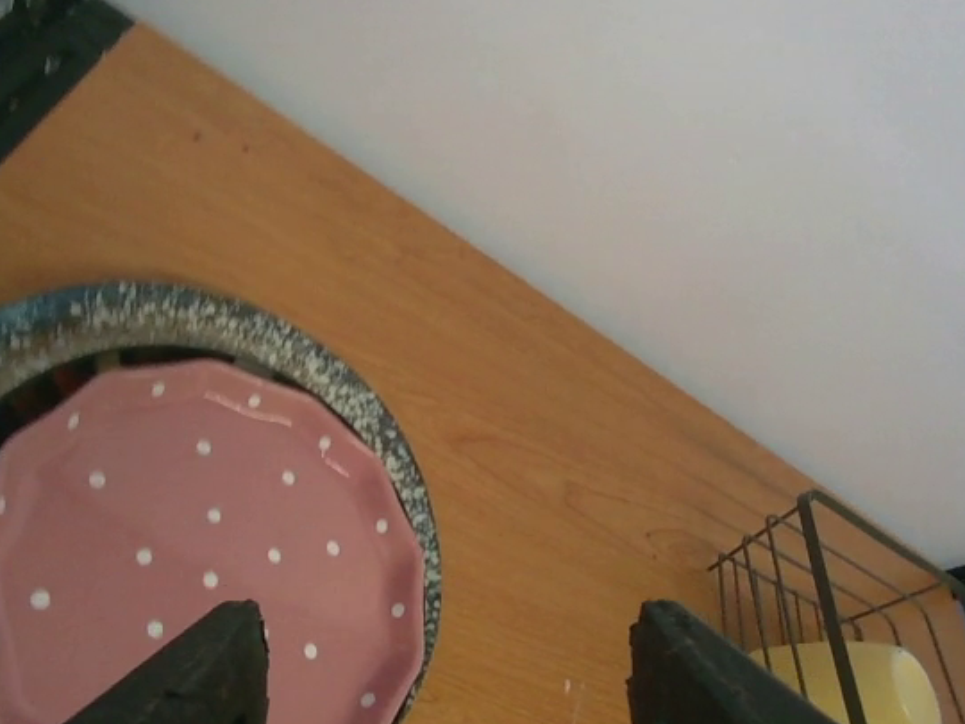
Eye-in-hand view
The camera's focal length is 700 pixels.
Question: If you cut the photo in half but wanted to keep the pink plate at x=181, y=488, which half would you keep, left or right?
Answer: left

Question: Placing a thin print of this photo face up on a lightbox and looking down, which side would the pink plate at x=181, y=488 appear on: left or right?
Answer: left

